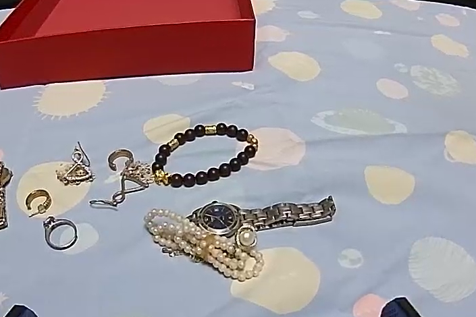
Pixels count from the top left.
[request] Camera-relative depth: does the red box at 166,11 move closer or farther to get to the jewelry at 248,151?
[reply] closer
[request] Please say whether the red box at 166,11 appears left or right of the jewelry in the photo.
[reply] left
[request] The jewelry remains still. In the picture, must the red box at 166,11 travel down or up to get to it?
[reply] down
